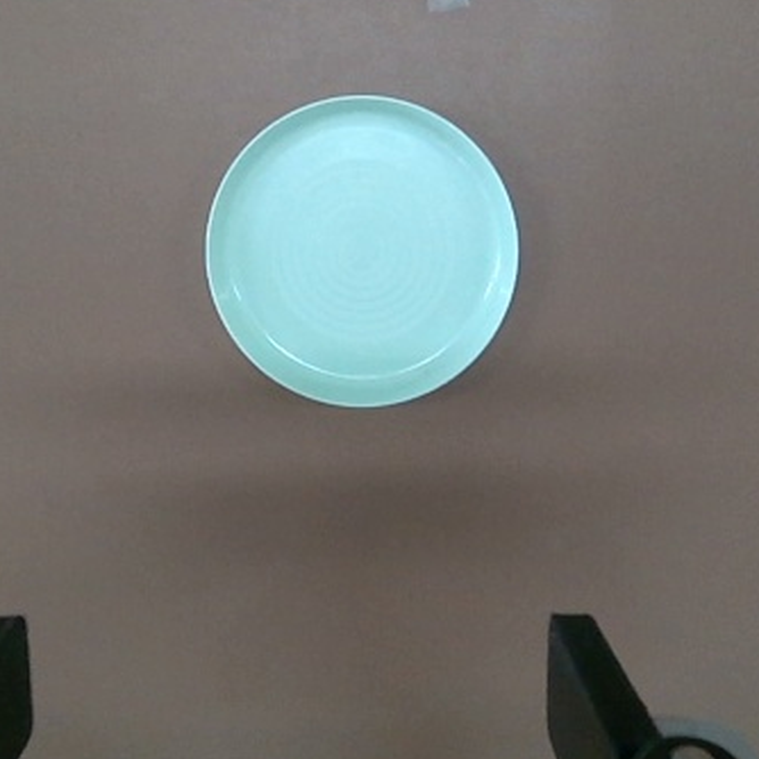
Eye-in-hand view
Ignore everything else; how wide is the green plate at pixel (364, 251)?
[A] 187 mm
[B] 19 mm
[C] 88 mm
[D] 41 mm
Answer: A
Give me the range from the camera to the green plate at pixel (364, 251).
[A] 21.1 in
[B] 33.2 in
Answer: A
